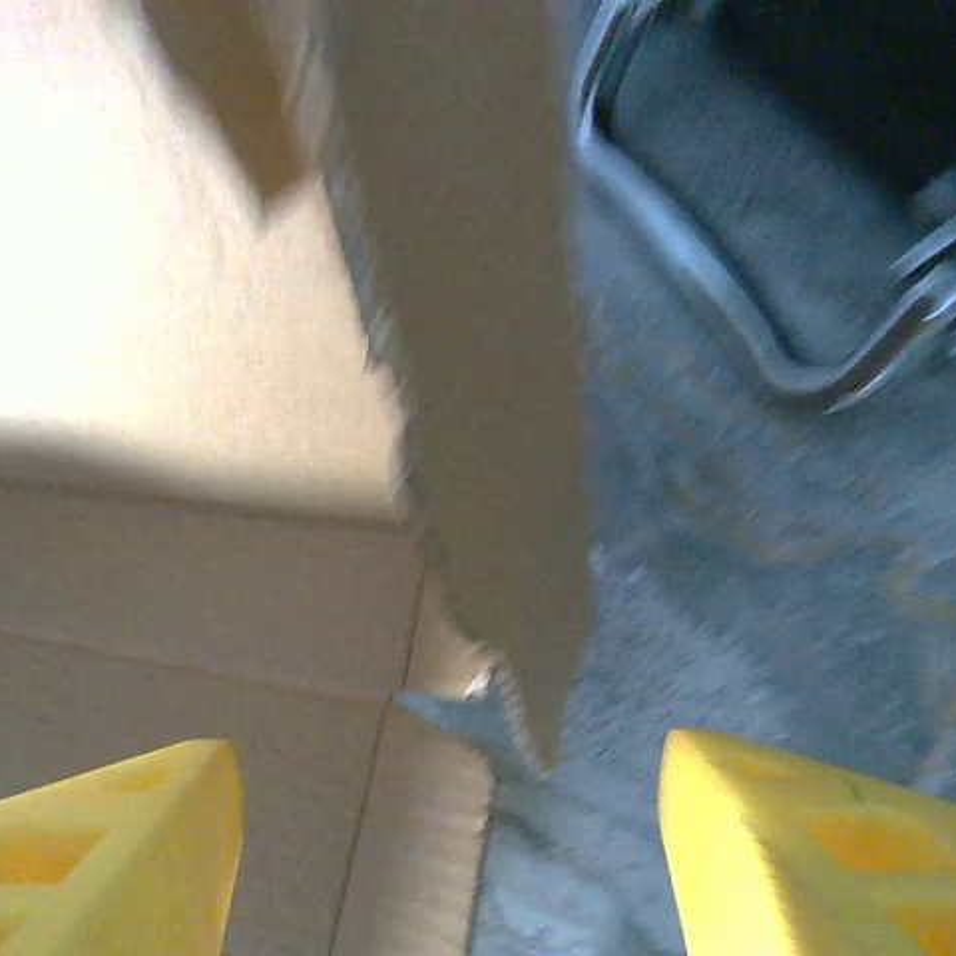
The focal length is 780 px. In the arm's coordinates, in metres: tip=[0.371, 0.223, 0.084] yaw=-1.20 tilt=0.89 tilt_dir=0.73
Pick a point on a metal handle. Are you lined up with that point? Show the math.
Metal handle: pixel (741, 299)
Going straight down, the gripper lands at: (590, 773)
Offset right in the picture ≈ 0.042 m
Offset up in the picture ≈ 0.087 m
Picture right, in the arm's axes = (cos(yaw), sin(yaw)) = (cos(-1.20), sin(-1.20)) = (0.362, -0.932)
Picture up, in the arm's axes = (-sin(yaw), cos(yaw)) = (0.932, 0.362)
Move = offset right × picture right + offset up × picture up = 0.042 × (0.362, -0.932) + 0.087 × (0.932, 0.362) = (0.096, -0.008) m
Target = tip + move = (0.371, 0.223) + (0.096, -0.008) = (0.467, 0.215) m
Distance to move = √(0.096² + (-0.008)²) = 0.096 m
Lined up (within 0.02 m)? 0.096 ≥ 0.02, so no
